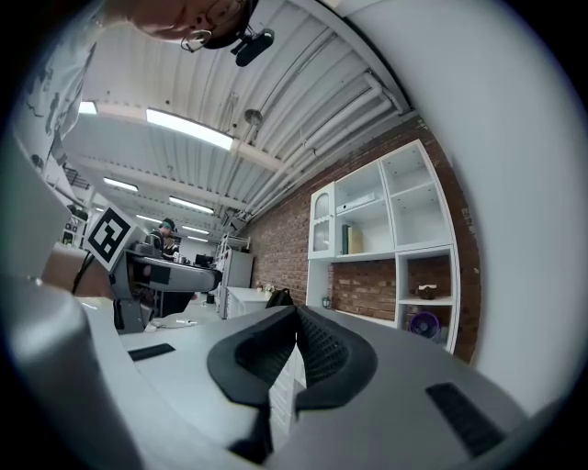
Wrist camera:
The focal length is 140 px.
Give the depth of the spot at column 324, row 154 relative to the camera. A rough figure will do. Spell it out.
Answer: one hundred sixty-three centimetres
distance camera the spot at column 354, row 165
A rough figure will do. Spell it out.
Answer: one hundred forty-six centimetres
How far is the spot at column 324, row 154 located from the spot at column 278, row 164? A rough figure will do. Spell it out.
Answer: eighty-nine centimetres
How far off is the spot at column 346, row 146 from whoever took this picture? A rough figure will do. Spell it out.
Answer: one hundred forty-eight centimetres
